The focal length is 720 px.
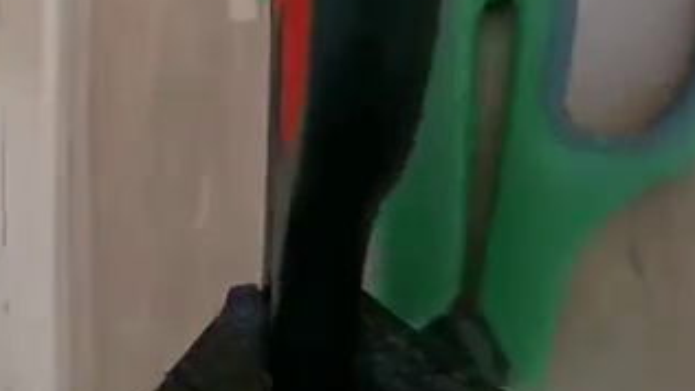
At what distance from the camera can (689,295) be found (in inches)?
4.40

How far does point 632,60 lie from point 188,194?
0.077 metres

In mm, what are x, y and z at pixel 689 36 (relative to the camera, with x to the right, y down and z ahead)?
(48, -23, 110)

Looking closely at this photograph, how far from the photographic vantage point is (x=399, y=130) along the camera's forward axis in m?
0.063

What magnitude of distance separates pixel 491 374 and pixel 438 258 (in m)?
0.020

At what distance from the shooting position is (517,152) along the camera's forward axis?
112 mm

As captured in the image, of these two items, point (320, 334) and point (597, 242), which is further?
point (597, 242)

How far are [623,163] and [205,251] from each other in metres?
0.071

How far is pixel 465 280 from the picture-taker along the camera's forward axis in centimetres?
11.6

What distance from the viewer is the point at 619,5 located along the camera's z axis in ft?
0.369

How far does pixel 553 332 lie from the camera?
0.116 m

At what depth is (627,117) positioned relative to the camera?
11.2 cm

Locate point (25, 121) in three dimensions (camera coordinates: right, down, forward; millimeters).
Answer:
(-68, -16, 141)

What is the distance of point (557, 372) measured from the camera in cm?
11.7

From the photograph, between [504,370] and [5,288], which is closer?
[504,370]

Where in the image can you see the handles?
(302,264)
